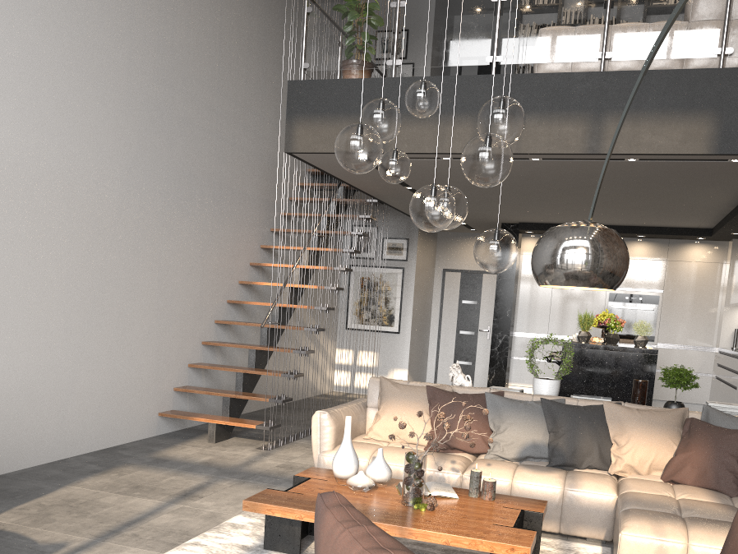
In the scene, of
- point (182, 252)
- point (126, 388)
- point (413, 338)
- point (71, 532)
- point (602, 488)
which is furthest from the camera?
point (413, 338)

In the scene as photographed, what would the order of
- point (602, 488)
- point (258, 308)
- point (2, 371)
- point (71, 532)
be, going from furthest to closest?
point (258, 308), point (2, 371), point (602, 488), point (71, 532)

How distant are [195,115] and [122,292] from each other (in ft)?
6.62

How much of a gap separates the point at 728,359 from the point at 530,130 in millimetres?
4487

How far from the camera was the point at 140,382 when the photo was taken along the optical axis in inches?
258

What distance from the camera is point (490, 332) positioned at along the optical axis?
11.6 m

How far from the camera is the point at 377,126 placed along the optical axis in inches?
150

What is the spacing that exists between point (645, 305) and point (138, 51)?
705cm

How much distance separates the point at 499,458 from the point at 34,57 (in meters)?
4.30

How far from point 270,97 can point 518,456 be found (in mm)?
5608

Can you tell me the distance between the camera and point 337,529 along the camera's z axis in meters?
1.66

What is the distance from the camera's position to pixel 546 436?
16.1ft

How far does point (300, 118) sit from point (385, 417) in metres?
2.76

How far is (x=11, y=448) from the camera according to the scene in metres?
5.12

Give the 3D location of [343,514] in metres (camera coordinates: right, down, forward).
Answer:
(-0.06, 0.59, 1.72)

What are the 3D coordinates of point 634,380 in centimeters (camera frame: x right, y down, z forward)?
(202, 78, 539)

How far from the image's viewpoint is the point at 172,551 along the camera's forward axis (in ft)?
12.1

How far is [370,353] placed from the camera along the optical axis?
11.0 m

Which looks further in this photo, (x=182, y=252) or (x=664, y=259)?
(x=664, y=259)

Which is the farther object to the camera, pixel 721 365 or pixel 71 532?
pixel 721 365

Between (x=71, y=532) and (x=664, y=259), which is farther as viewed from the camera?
(x=664, y=259)

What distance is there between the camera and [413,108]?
3499mm

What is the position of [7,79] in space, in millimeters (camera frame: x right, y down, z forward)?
(-2434, -1307, 5162)
